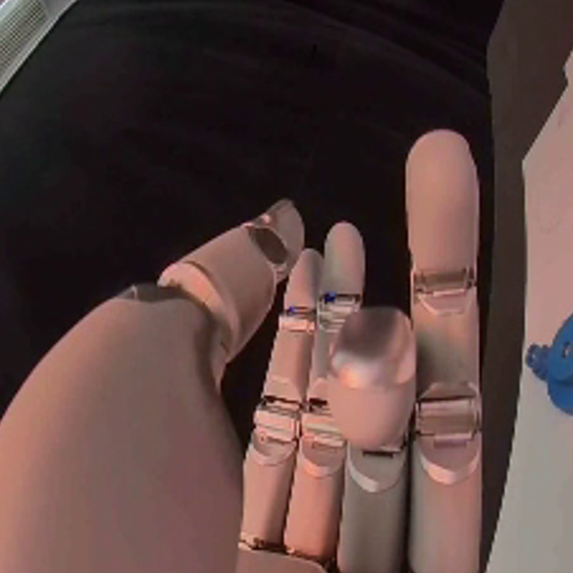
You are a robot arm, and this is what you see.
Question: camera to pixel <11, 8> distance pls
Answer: 128.9 centimeters.

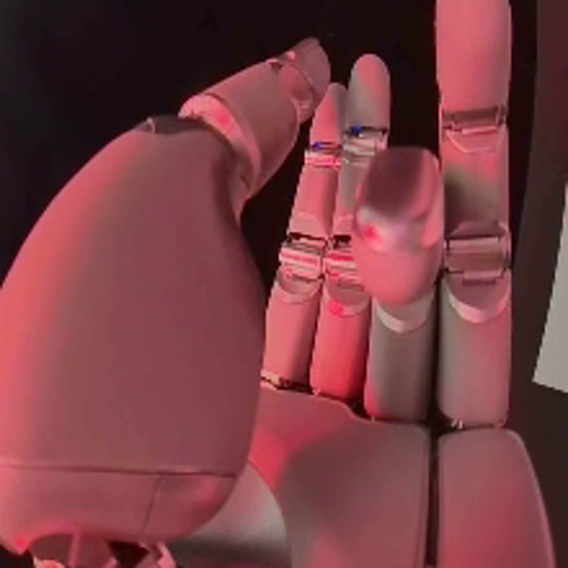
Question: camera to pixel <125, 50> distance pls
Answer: 71.1 centimeters.

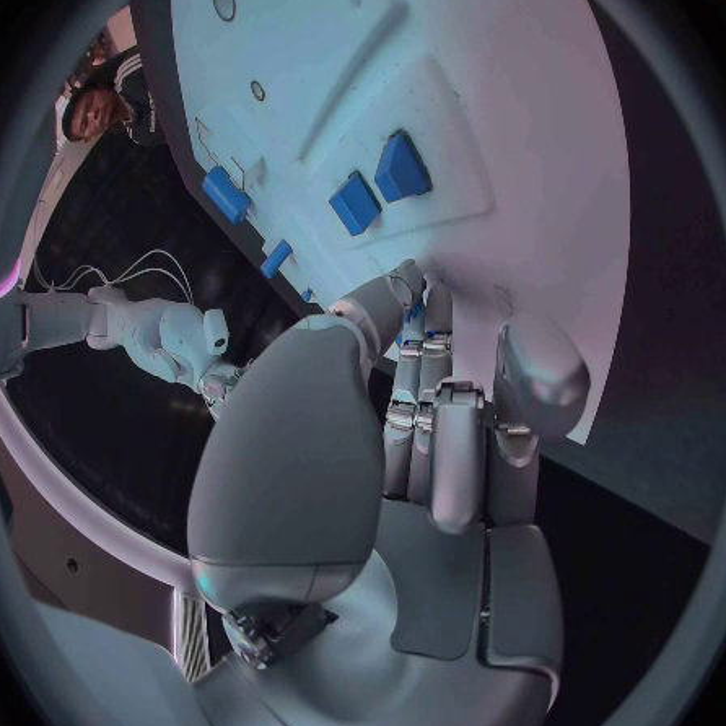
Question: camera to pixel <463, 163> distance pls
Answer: 6.5 centimeters.

